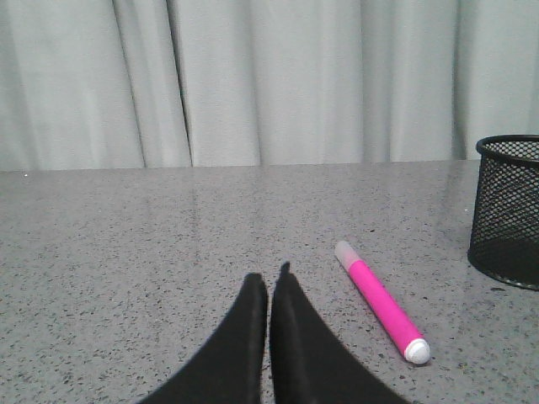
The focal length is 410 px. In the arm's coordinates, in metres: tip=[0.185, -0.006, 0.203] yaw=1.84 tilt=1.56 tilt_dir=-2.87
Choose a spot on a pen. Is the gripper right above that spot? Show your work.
Pen: pixel (405, 334)
Where the gripper would land: below the image
Offset right in the image ≈ 0.076 m
Offset up in the image ≈ 0.097 m
Image right, in the arm's axes = (cos(yaw), sin(yaw)) = (cos(1.84), sin(1.84)) = (-0.266, 0.964)
Image up, in the arm's axes = (-sin(yaw), cos(yaw)) = (-0.964, -0.266)
Move = offset right × image right + offset up × image up = 0.076 × (-0.266, 0.964) + 0.097 × (-0.964, -0.266) = (-0.114, 0.047) m
Target = tip + move = (0.185, -0.006) + (-0.114, 0.047) = (0.071, 0.041) m
Length of the move = √((-0.114)² + 0.047²) = 0.123 m
Lined up (within 0.02 m)? 0.123 ≥ 0.02, so no
